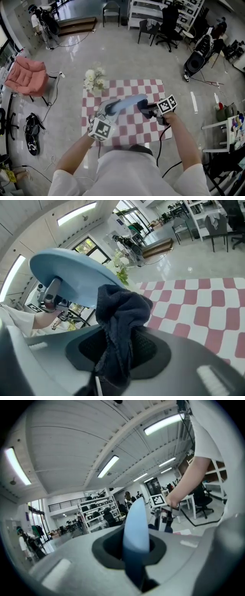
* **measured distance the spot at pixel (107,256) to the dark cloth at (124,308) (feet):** 12.8
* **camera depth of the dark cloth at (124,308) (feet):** 0.3
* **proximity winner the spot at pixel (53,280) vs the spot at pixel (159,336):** spot at pixel (159,336)
